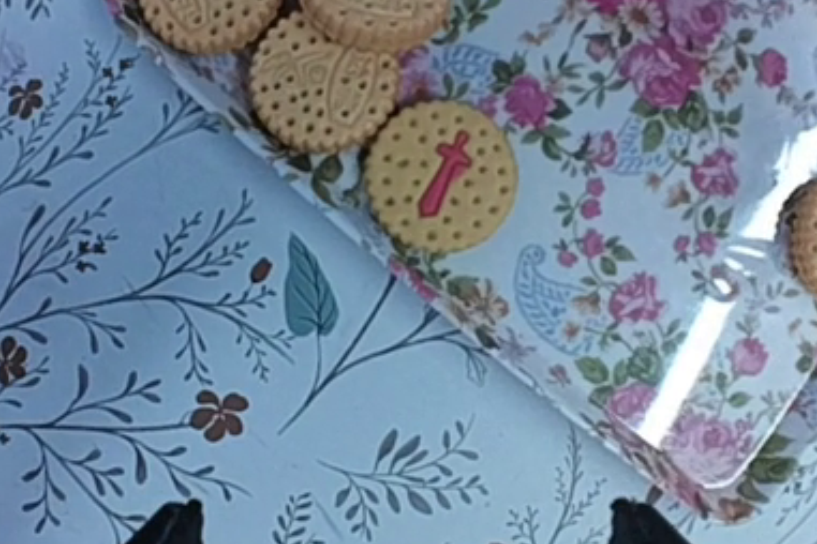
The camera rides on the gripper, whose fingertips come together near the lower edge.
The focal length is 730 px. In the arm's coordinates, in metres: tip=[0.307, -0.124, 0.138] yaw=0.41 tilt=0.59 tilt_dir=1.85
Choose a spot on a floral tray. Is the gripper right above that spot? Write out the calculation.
Floral tray: pixel (670, 54)
Spot straight below the gripper: (371, 391)
Error right in the picture ≈ 0.105 m
Error up in the picture ≈ 0.114 m
Picture right, in the arm's axes = (cos(yaw), sin(yaw)) = (cos(0.41), sin(0.41)) = (0.917, 0.399)
Picture up, in the arm's axes = (-sin(yaw), cos(yaw)) = (-0.399, 0.917)
Move = error right × picture right + error up × picture up = 0.105 × (0.917, 0.399) + 0.114 × (-0.399, 0.917) = (0.051, 0.146) m
New position = tip + move = (0.307, -0.124) + (0.051, 0.146) = (0.358, 0.022) m
Length of the move = √(0.051² + 0.146²) = 0.155 m
Lined up (within 0.02 m)? 0.155 ≥ 0.02, so no
